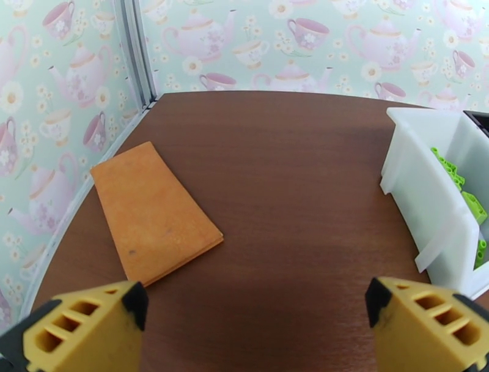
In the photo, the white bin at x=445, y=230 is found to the right of the gripper.
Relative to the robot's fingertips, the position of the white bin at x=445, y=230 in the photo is higher.
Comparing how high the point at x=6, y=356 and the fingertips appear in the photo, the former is lower.
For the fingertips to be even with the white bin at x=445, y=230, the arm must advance 4 cm.
